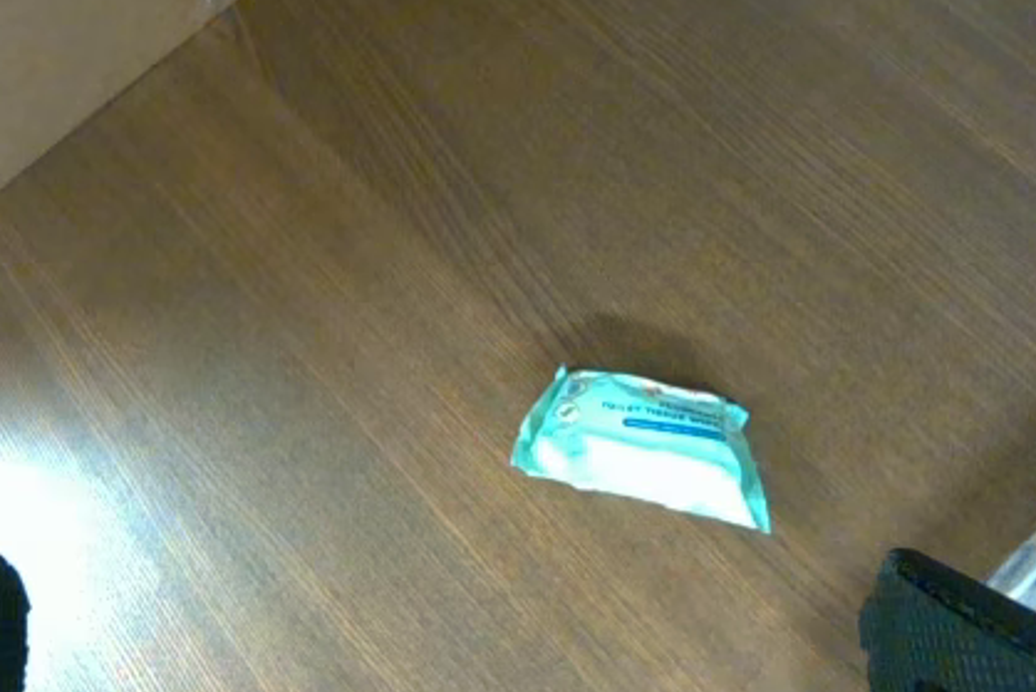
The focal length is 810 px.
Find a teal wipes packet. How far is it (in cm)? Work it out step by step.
Position in the image: (635, 437)
Opposite edges: (529, 414), (754, 466)
Apparent size = √((754 − 529)² + (466 − 414)²) = 231 px
Physical size ≈ 11.2 cm
Distance from the camera = focal length × physical size / apparent size = 810 × 11.2 / 231 = 39.3 cm
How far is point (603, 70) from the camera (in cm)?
50.5
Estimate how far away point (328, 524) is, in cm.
44.1
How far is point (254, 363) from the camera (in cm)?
47.2
